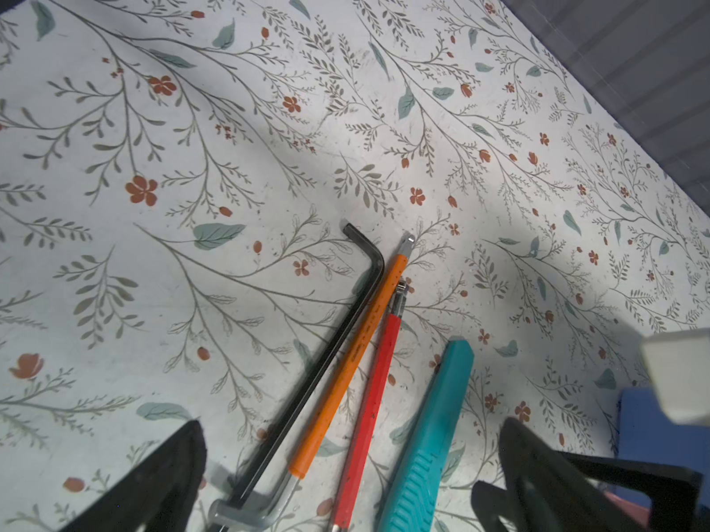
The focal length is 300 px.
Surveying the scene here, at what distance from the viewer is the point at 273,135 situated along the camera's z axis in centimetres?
23.2

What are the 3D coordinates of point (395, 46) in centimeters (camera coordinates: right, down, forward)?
(4.1, -20.9, 30.5)

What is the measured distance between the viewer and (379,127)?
274 mm

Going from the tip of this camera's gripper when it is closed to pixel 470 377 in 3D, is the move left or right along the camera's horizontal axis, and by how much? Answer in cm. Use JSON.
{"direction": "right", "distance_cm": 9.7}

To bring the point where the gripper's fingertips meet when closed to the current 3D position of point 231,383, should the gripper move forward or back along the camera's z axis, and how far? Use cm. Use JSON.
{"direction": "forward", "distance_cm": 9.0}

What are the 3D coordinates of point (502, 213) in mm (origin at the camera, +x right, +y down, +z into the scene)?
(150, -50, 308)

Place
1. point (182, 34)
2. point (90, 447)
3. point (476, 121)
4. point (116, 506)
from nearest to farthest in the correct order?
point (116, 506) < point (90, 447) < point (182, 34) < point (476, 121)

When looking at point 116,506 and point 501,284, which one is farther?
point 501,284

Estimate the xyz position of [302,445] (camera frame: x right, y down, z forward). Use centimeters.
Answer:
(-3.2, 10.4, 18.5)

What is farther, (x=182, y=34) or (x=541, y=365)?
(x=541, y=365)

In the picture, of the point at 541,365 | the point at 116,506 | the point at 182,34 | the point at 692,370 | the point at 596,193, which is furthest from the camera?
the point at 596,193

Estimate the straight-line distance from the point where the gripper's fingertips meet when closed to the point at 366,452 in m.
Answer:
0.121

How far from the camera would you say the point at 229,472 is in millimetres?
174

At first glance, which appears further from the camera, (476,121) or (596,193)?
(596,193)

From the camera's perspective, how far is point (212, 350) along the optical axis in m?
0.184

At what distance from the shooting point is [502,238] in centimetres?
30.0

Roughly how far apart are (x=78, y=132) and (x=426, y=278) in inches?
10.18

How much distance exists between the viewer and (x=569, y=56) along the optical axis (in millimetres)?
451

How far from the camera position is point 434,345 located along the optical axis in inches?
9.62

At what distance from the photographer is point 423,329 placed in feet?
0.800

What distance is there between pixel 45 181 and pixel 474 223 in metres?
0.318

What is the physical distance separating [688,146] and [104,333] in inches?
29.46

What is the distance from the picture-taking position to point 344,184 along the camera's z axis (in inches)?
9.70

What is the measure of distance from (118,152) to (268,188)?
0.307 feet

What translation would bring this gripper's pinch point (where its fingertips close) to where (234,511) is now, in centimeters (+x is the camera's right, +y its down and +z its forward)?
(-6.1, 7.0, 6.3)

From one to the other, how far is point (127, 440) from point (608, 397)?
1.328 ft

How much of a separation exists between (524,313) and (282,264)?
0.230 metres
